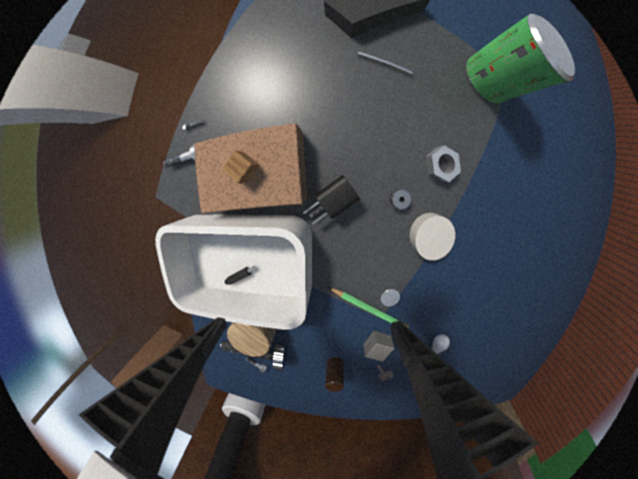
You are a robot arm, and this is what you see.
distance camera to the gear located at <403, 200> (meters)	0.20
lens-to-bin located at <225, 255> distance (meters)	0.24
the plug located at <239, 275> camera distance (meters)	0.23
